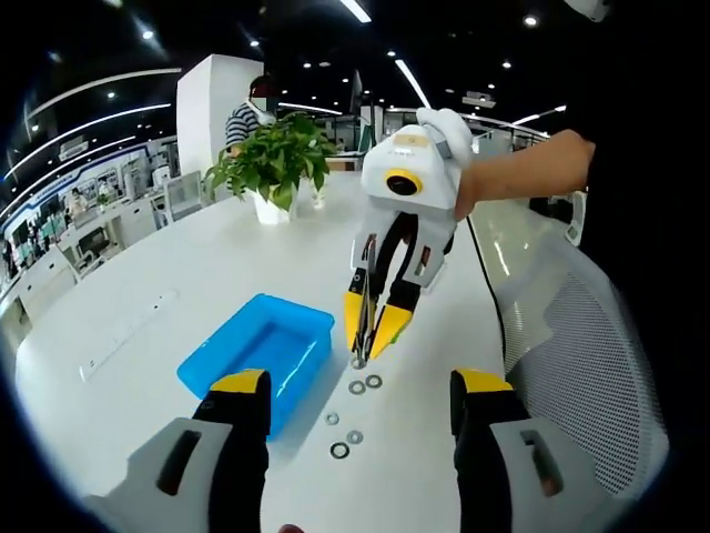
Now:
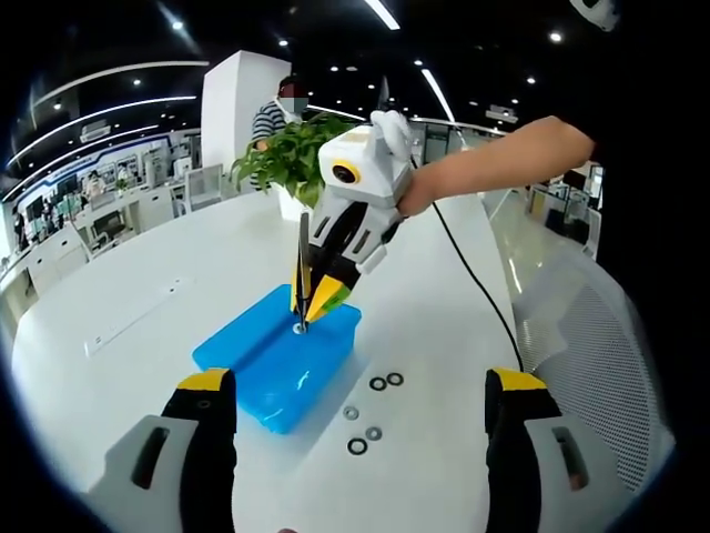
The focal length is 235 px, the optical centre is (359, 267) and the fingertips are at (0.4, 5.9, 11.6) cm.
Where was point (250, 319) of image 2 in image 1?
[230, 330]
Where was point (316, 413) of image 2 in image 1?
[298, 420]
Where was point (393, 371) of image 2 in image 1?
[371, 373]
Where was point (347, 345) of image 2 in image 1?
[325, 351]
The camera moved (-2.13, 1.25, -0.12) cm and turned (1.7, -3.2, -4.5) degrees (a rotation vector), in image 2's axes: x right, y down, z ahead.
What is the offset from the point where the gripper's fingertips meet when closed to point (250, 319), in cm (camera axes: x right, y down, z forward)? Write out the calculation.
Same point in image 1: (230, 330)
Lens distortion: too large to triangulate
Depth ≈ 25.9 cm
Right of the camera ≈ -13.3 cm
Down from the camera ≈ 6.3 cm
From the fingertips = (right, down, depth) - fingertips = (-13.3, 6.3, 25.9) - (0.4, 5.9, 11.6) = (-13.7, 0.4, 14.3) cm
Between the fingers? no
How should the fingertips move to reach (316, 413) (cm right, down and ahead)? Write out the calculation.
Same point in image 1: (298, 420)
Lens distortion: too large to triangulate
Depth ≈ 20.2 cm
Right of the camera ≈ -4.3 cm
Down from the camera ≈ 14.9 cm
From the fingertips = (right, down, depth) - fingertips = (-4.3, 14.9, 20.2) - (0.4, 5.9, 11.6) = (-4.7, 9.0, 8.6) cm
Between the fingers? no
